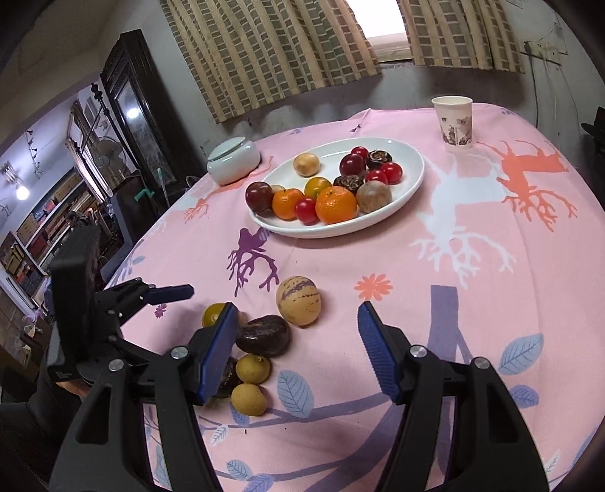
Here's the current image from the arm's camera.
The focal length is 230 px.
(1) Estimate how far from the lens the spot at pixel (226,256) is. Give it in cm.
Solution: 31.7 cm.
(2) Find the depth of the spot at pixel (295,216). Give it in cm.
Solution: 30.0 cm.
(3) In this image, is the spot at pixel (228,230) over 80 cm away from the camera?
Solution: No.
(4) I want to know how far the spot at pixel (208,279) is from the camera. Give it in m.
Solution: 0.296 m.
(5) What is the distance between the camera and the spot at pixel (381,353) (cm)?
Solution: 8.2 cm.
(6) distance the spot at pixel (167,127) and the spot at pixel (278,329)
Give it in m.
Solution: 1.561 m.
